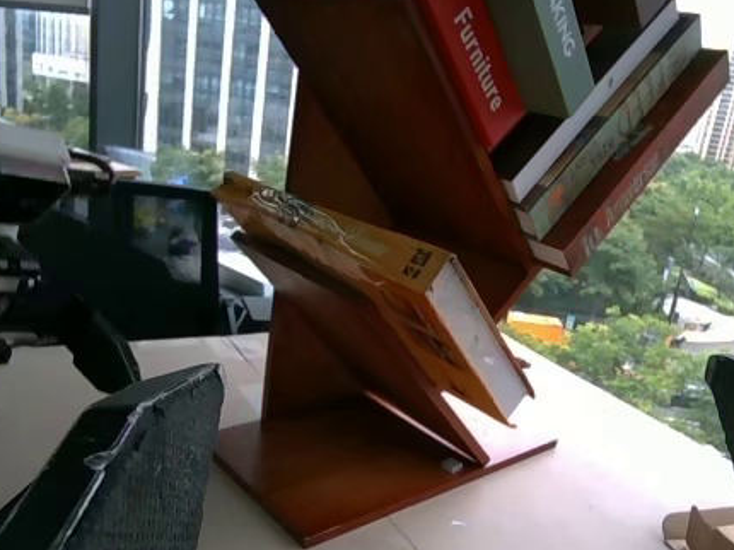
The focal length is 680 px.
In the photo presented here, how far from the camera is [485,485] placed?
0.528m

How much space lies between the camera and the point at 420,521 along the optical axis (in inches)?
18.58

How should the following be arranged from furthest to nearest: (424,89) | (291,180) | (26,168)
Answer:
(291,180) > (424,89) > (26,168)

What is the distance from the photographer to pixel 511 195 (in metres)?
0.410

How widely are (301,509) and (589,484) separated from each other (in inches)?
9.87

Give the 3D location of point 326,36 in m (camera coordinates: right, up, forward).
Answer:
(-0.023, 0.143, 0.411)

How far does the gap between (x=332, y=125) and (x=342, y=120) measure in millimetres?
17

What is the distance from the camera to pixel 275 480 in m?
0.486

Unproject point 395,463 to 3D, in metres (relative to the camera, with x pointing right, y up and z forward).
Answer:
(0.023, -0.151, 0.530)

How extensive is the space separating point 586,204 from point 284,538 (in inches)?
11.56

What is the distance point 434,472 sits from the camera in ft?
1.725

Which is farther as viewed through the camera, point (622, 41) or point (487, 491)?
point (487, 491)

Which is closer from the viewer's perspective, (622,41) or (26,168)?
(26,168)

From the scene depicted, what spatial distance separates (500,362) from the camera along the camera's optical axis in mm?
401

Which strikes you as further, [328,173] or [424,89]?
[328,173]

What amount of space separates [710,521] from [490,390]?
0.637ft

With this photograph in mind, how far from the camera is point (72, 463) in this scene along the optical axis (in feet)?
0.224

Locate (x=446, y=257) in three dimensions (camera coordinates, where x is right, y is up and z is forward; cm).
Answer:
(4.0, 0.9, 33.6)

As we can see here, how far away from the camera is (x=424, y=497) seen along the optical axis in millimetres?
496

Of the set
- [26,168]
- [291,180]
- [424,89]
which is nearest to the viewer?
[26,168]

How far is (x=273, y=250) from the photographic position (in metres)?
0.452

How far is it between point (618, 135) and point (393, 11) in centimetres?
17.3

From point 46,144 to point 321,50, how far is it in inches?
7.16
